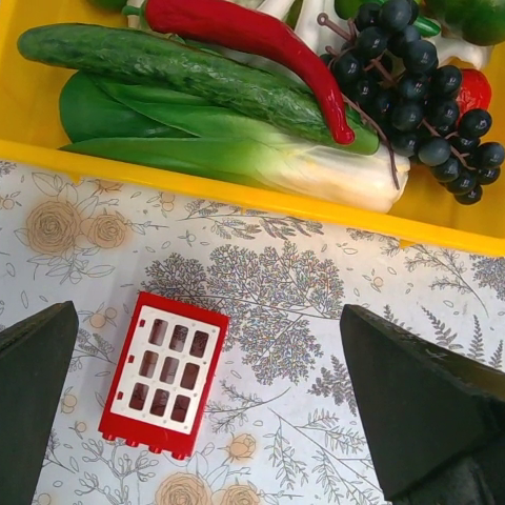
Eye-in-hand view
> Splitting the picture with one vertical line so the cucumber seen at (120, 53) and the red chilli land on different sides, which side gets the red chilli: right or left?
Right.
> Sliding the red chilli away from the cucumber? Push it right or left, as the camera sees it?
Right.
